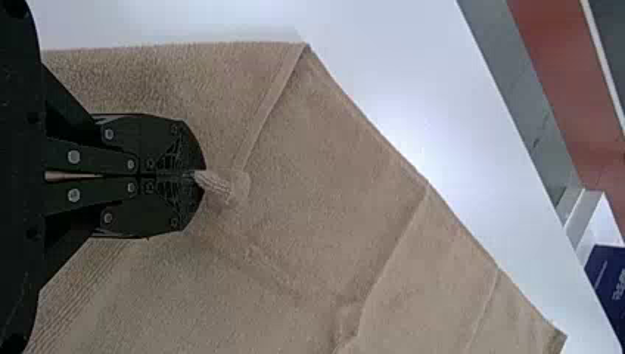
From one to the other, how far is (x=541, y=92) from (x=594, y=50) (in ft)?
2.86

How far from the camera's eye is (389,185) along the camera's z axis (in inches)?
12.66

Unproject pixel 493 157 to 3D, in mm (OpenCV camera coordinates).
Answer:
(231, -24, 407)

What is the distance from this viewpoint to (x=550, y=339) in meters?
0.48

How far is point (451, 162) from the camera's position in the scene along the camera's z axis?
0.37m

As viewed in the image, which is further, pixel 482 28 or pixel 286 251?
pixel 482 28

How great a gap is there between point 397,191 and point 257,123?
161 millimetres

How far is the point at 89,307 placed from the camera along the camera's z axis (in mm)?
198

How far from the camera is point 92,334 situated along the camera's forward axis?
0.20 meters

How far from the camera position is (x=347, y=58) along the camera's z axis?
29.3 centimetres

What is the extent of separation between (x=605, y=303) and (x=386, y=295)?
204.1 cm

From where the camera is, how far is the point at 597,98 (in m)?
2.43

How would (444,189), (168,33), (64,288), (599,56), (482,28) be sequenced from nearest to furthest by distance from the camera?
(64,288) < (168,33) < (444,189) < (482,28) < (599,56)

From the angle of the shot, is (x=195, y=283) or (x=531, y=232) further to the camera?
(x=531, y=232)

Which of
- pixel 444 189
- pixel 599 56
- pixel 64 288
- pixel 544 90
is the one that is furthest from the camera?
pixel 599 56

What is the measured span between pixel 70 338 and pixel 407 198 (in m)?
0.29

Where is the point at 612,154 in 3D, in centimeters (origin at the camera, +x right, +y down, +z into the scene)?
(242.9, -17.4, 256.2)

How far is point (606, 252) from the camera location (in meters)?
1.84

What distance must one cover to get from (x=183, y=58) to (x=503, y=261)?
447 mm

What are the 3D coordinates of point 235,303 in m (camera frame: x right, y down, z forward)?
(-0.060, 0.098, 0.245)

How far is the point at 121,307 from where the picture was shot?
0.21m

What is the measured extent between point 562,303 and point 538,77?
6.575ft

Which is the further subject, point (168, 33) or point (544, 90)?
point (544, 90)
